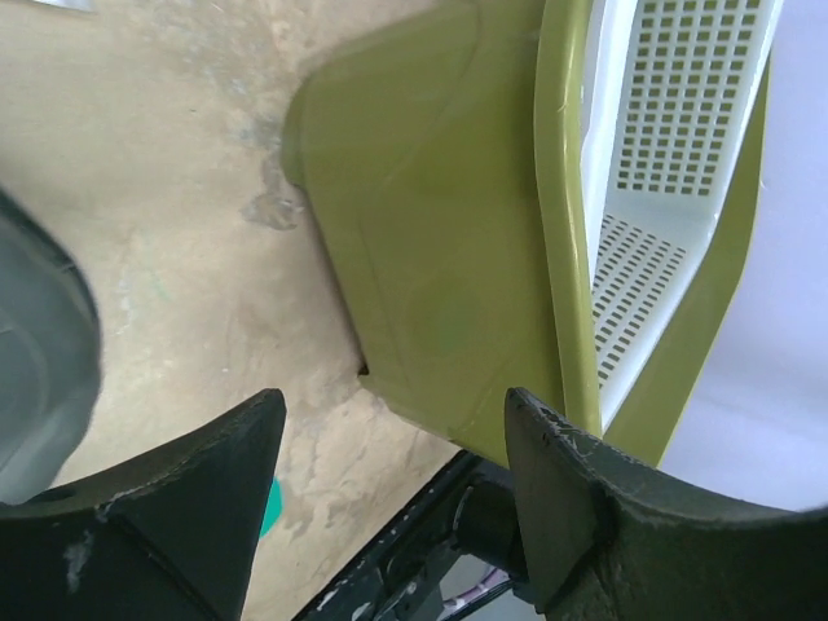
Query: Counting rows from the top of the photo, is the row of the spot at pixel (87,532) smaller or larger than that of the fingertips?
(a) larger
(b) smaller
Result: (a)
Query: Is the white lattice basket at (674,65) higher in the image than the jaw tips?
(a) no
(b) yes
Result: (b)
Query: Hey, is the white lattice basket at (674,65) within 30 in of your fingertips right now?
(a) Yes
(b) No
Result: (a)
